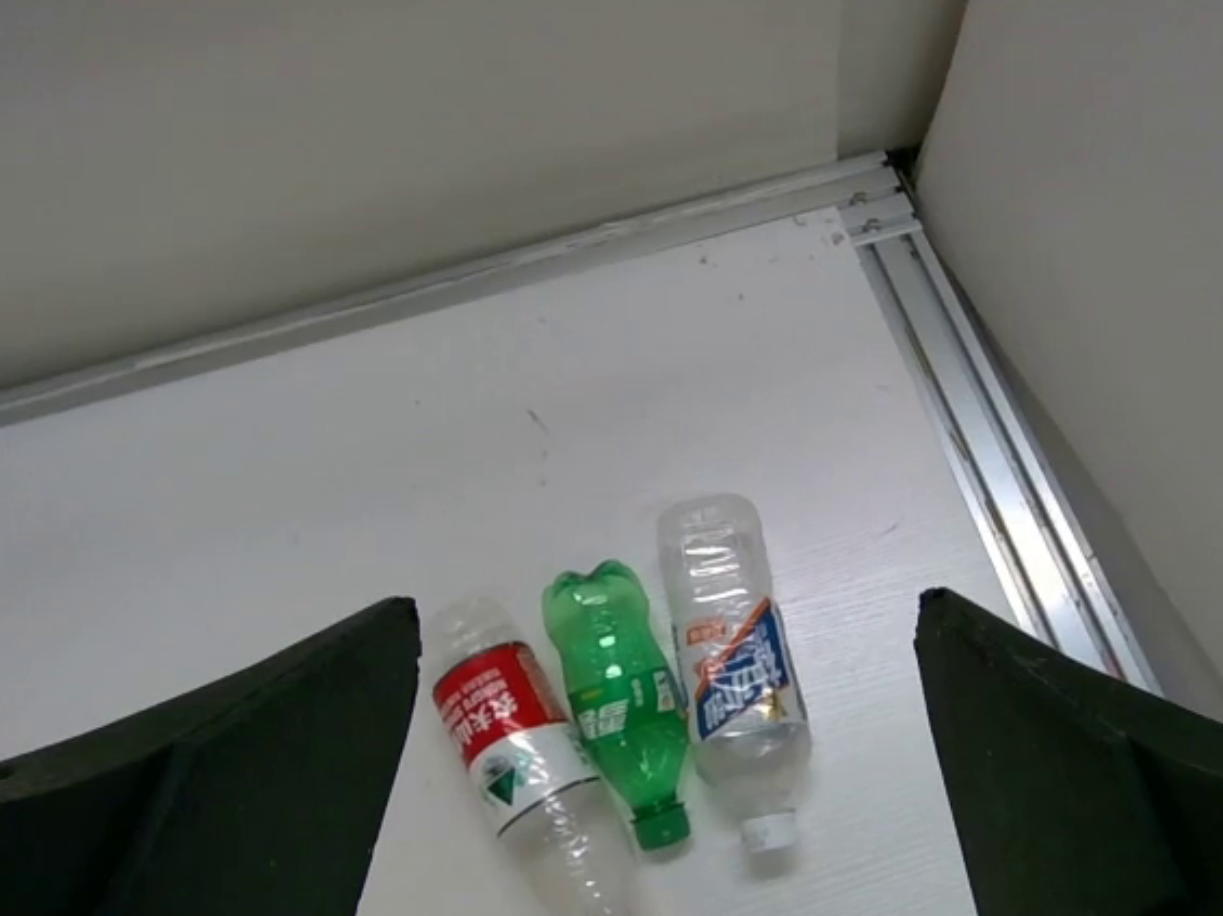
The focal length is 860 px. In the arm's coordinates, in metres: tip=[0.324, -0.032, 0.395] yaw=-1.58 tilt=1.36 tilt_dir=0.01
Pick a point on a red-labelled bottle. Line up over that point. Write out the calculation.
Red-labelled bottle: at (503, 733)
Going straight down, the gripper lands at: (751, 833)
Error right in the picture ≈ -0.128 m
Error up in the picture ≈ 0.049 m
Picture right, in the arm's axes = (cos(yaw), sin(yaw)) = (cos(-1.58), sin(-1.58)) = (-0.009, -1.000)
Picture up, in the arm's axes = (-sin(yaw), cos(yaw)) = (1.000, -0.009)
Move = error right × picture right + error up × picture up = -0.128 × (-0.009, -1.000) + 0.049 × (1.000, -0.009) = (0.050, 0.128) m
Target = tip + move = (0.324, -0.032) + (0.050, 0.128) = (0.374, 0.096) m
Length of the move = √(0.050² + 0.128²) = 0.137 m
Lined up before the move (within 0.02 m)? 0.137 ≥ 0.02, so no
